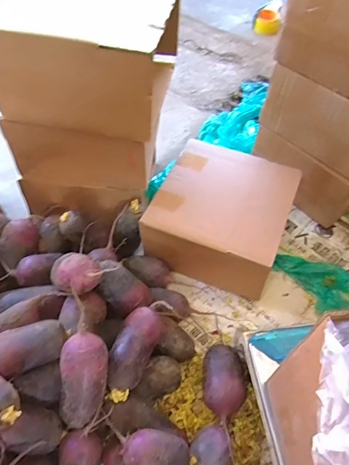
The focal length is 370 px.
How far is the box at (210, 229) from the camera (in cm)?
78.2
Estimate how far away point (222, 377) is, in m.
0.59
